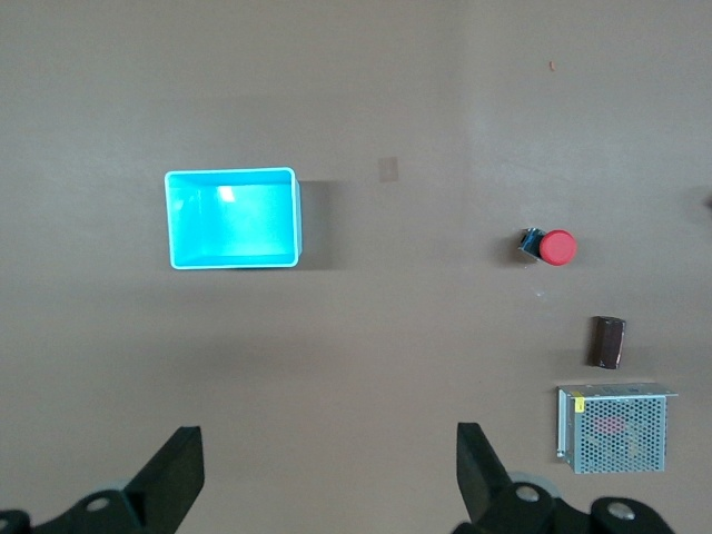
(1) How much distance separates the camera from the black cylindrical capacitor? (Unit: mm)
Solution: 529 millimetres.
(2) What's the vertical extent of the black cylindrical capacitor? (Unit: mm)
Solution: 20 millimetres.
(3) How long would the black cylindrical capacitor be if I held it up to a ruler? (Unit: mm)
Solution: 62 millimetres.
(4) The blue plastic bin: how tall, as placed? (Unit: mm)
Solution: 62 millimetres.
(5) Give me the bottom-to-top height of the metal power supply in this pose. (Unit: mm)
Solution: 36 millimetres.
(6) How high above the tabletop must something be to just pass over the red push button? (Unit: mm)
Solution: 77 millimetres.
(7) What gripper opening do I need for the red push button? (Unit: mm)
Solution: 40 millimetres.
